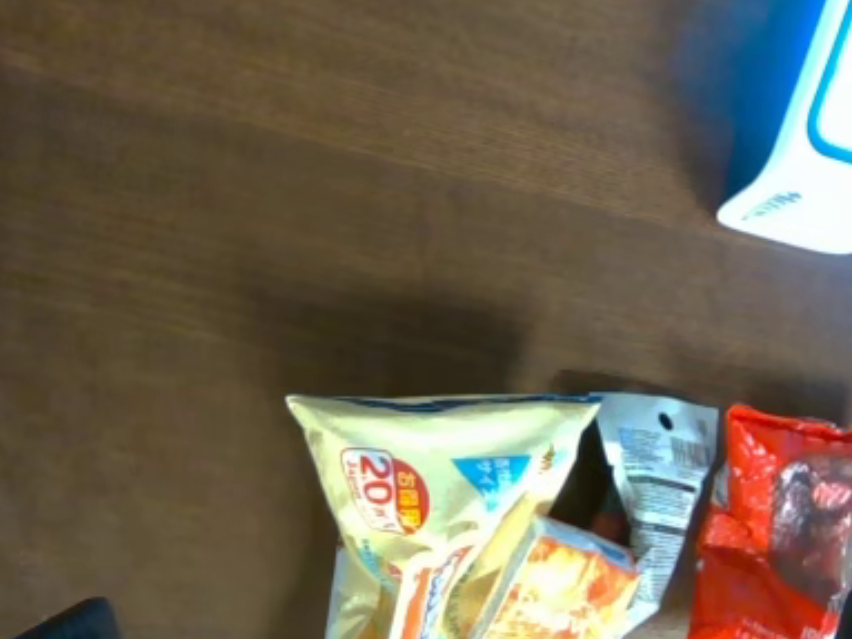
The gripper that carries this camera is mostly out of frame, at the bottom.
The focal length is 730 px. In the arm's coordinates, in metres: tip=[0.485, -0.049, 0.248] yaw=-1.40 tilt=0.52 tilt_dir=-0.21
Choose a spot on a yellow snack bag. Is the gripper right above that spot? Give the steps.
Yellow snack bag: pixel (441, 468)
Where the gripper would land: (380, 479)
Error right in the image ~ 0.024 m
Error up in the image ~ 0.003 m
Image right, in the arm's axes = (cos(yaw), sin(yaw)) = (cos(-1.40), sin(-1.40)) = (0.170, -0.985)
Image up, in the arm's axes = (-sin(yaw), cos(yaw)) = (0.985, 0.170)
Move = error right * image right + error up * image up = 0.024 * (0.170, -0.985) + 0.003 * (0.985, 0.170) = (0.007, -0.023) m
Target = tip + move = (0.485, -0.049) + (0.007, -0.023) = (0.492, -0.072) m
Length of the move = sqrt(0.007**2 + (-0.023)**2) = 0.024 m
Lined up (within 0.02 m)? 0.024 >= 0.02, so no
